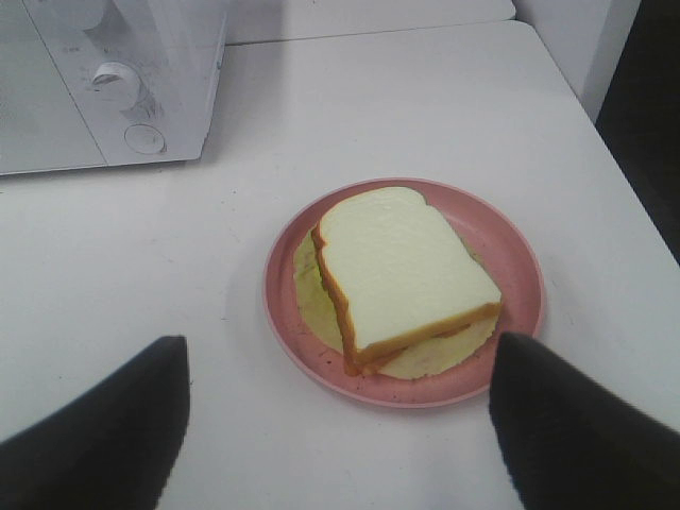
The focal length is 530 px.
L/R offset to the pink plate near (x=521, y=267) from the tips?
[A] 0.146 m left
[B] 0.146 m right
[B]
